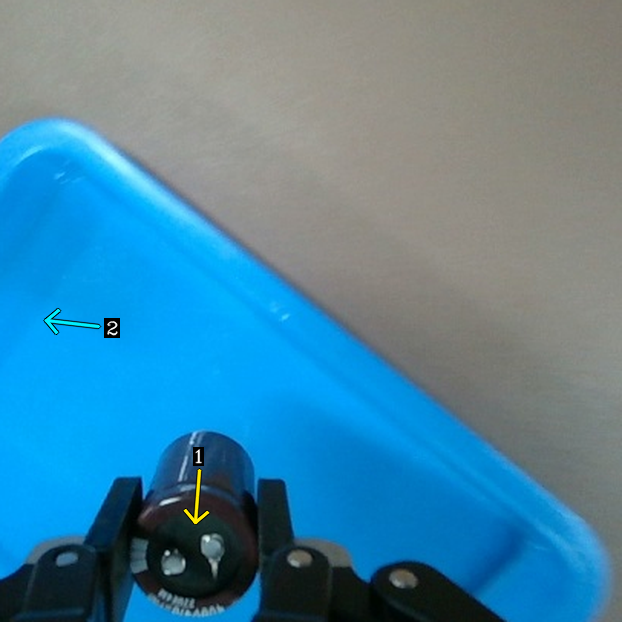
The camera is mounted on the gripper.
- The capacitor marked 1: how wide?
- roughly 2.7 cm
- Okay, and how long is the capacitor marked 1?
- roughly 4.9 cm
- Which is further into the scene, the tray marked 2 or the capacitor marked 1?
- the tray
